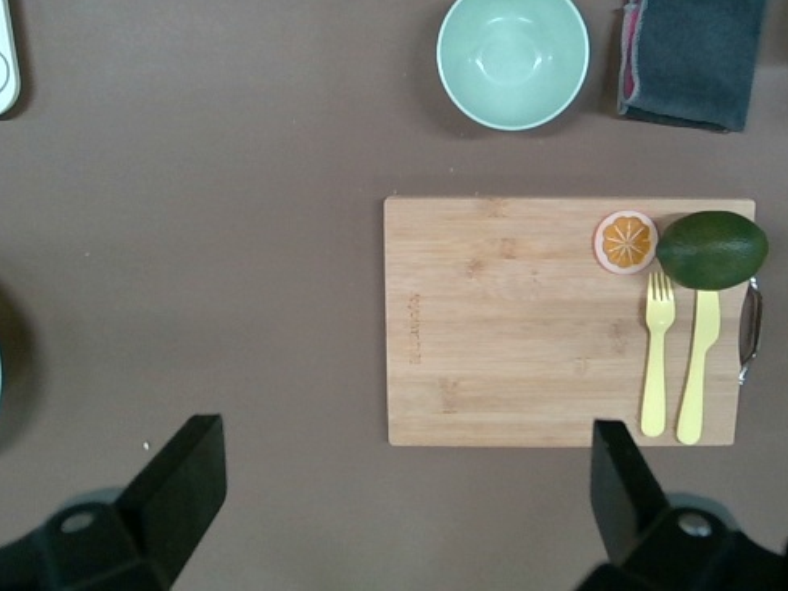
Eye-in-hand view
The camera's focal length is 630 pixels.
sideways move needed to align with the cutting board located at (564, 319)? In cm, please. 11.5 right
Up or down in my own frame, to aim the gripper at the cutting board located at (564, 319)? down
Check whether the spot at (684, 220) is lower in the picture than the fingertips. no
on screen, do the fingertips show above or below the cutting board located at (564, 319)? below
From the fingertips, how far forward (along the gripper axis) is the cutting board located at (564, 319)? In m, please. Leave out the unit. 0.400
